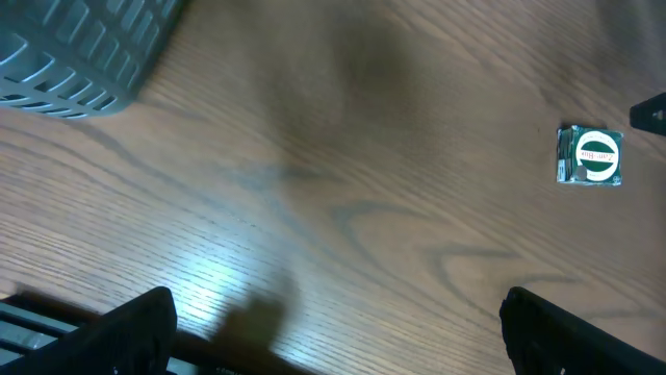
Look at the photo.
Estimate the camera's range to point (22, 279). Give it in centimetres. Maybe 28.5 cm.
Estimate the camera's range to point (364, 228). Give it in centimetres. Maybe 34.8 cm.
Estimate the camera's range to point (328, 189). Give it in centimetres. Maybe 34.2 cm.
